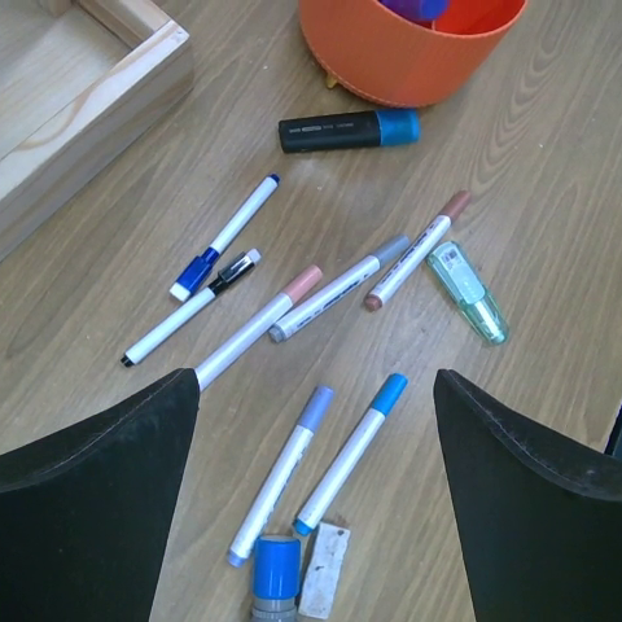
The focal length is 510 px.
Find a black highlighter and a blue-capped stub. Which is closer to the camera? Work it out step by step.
Black highlighter: pixel (347, 131), depth ≈ 37.2 cm
Blue-capped stub: pixel (271, 570), depth ≈ 29.5 cm
Comparison: 29.5 < 37.2
Closer to the camera: blue-capped stub
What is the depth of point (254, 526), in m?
0.312
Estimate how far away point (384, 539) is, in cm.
33.9
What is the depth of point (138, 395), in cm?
12.0
